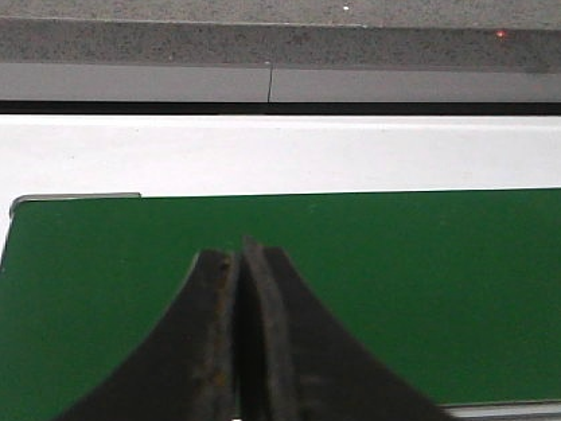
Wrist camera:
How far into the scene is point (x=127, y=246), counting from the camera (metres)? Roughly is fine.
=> about 0.39 metres
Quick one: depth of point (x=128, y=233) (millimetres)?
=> about 394 millimetres
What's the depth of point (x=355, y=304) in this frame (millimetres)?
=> about 372 millimetres
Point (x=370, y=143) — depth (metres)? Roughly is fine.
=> about 0.59 metres
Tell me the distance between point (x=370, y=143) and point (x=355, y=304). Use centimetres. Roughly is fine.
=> about 25 centimetres
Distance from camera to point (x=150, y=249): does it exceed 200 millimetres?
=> yes
